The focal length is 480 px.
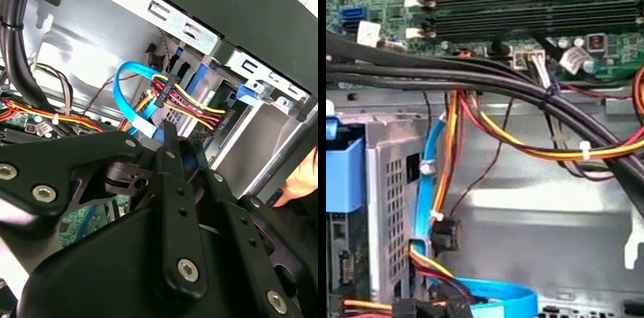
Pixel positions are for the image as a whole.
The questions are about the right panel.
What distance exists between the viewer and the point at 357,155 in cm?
20.2

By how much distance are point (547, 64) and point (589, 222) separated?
0.11 meters

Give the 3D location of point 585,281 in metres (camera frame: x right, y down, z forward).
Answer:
(0.066, 0.083, 0.346)

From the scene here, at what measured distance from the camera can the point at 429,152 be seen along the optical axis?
0.28 m

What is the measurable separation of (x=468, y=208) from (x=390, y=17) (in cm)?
14.7

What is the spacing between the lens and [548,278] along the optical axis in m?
0.35

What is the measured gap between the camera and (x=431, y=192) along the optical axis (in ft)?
0.91

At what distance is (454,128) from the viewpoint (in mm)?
273

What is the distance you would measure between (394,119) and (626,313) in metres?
0.20

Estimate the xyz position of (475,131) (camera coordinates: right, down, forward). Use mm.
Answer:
(-8, -20, 346)

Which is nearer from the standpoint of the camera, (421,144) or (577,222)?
(421,144)

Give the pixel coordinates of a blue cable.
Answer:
(499, 299)

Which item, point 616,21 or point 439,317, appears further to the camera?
point 616,21

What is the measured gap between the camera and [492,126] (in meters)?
0.26

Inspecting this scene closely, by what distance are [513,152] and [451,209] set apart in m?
0.06

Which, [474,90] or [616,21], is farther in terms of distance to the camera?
[616,21]

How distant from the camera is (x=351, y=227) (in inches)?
7.99

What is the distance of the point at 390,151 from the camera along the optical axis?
22.7cm
